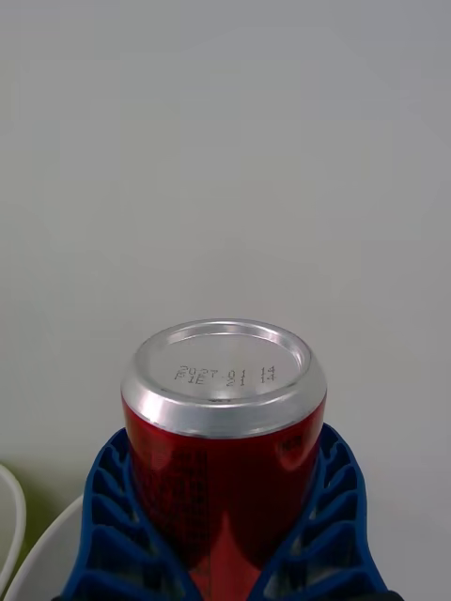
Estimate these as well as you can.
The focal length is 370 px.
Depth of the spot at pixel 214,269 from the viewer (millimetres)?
248 mm
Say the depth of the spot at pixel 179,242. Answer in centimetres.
24.5 cm
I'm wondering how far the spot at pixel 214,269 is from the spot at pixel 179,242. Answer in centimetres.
2.9 cm
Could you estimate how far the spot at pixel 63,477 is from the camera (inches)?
13.1 in
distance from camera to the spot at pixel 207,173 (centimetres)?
23.4 cm
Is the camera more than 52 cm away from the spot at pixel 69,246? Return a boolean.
False
